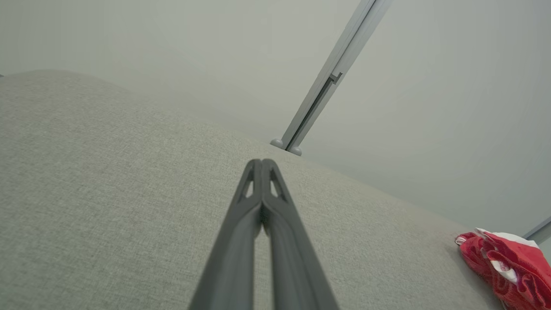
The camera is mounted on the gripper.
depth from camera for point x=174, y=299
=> 6.8 inches
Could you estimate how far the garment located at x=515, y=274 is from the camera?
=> 12.6 inches
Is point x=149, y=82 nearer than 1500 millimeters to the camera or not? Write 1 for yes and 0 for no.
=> 1
